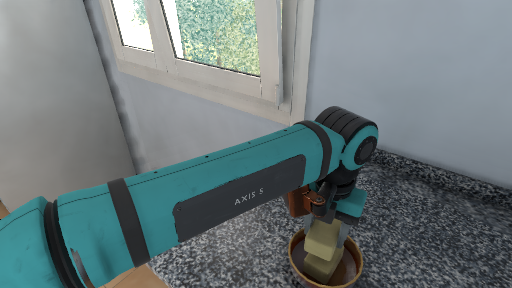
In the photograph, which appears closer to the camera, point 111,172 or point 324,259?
point 324,259

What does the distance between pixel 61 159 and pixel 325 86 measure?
1.775 metres

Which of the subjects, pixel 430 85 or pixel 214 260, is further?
pixel 430 85

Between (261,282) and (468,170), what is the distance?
2.124 ft

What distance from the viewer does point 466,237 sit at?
2.120ft

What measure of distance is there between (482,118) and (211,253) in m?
0.745

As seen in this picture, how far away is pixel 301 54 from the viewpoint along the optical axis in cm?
90.8

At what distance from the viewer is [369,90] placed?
0.830 metres

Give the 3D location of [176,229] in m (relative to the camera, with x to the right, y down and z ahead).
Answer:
(-0.079, 0.085, 0.270)

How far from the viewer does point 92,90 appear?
181.2cm

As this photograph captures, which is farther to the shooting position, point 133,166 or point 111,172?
point 133,166

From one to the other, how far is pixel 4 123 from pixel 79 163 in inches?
19.29

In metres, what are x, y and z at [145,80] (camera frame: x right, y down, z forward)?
(-0.650, -0.374, 1.602)

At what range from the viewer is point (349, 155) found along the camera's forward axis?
38.4 cm

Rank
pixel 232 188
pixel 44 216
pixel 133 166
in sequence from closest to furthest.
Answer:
1. pixel 44 216
2. pixel 232 188
3. pixel 133 166

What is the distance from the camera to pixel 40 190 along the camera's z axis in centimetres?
175.1

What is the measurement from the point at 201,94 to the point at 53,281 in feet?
3.840

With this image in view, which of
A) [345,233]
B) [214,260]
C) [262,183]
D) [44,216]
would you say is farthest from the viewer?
[214,260]

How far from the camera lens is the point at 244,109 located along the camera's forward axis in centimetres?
118.4

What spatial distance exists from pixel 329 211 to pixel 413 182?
50.8cm

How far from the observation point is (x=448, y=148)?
764mm

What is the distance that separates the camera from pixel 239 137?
129.8 cm

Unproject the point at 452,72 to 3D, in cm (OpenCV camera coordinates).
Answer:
(49.4, -18.0, 68.5)
